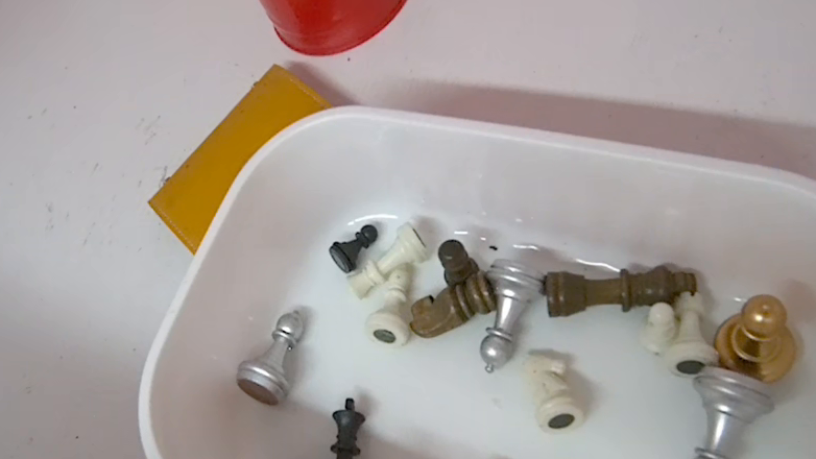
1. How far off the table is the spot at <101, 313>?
It's 0.0cm up.
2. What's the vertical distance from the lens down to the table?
The camera is at 28.5cm.
